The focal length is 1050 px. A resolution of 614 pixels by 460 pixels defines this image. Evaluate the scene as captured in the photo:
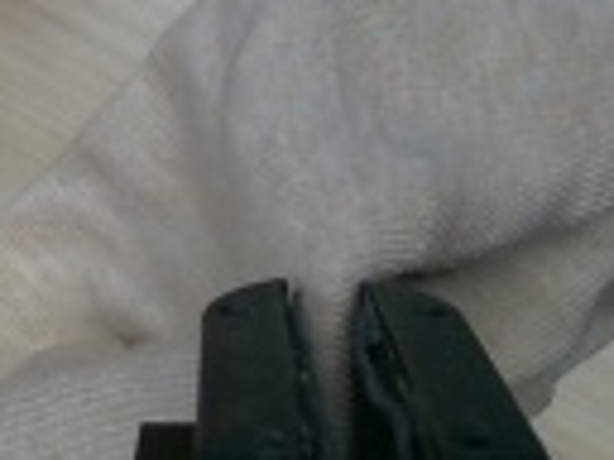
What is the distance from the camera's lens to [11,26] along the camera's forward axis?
10.54 inches

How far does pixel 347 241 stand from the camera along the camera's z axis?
0.323 feet

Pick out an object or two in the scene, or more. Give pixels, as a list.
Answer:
- sock (347,184)

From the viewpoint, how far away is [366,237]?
98 mm

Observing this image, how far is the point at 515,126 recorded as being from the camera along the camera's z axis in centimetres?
10.3

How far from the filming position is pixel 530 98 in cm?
10.4
